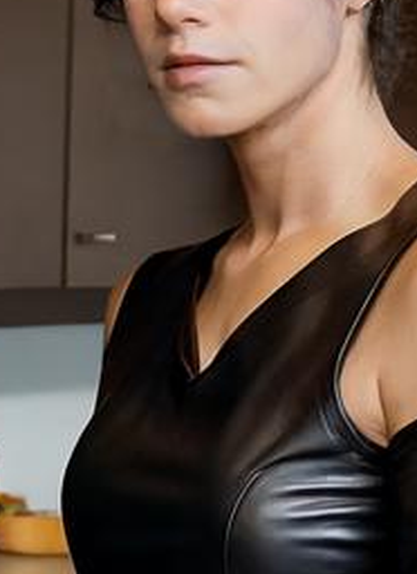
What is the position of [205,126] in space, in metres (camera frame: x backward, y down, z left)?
(-1.58, -0.11, 0.00)

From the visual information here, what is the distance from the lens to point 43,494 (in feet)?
12.6

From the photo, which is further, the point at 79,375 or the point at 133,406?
the point at 79,375

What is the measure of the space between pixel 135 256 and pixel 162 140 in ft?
0.59

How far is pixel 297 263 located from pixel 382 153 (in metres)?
0.10

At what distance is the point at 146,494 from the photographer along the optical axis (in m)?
1.59

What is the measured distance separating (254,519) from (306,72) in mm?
316

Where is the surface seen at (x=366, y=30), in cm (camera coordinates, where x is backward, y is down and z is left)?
(-166, -19, -11)

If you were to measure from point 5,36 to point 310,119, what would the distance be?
1607 millimetres

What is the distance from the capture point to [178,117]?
1592mm

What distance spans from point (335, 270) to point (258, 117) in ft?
0.39

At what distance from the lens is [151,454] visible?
1.61 metres

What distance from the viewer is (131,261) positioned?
3390mm

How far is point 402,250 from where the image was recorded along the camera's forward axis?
1.54m

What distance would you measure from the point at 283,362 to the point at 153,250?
1.85 meters

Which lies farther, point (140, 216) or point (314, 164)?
point (140, 216)

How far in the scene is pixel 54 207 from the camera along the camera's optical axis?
3.26m

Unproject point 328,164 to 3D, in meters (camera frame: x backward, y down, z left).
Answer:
(-1.64, -0.09, -0.09)

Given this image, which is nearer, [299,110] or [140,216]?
[299,110]

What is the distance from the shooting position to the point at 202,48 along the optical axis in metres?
1.56

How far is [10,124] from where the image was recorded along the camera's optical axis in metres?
3.19
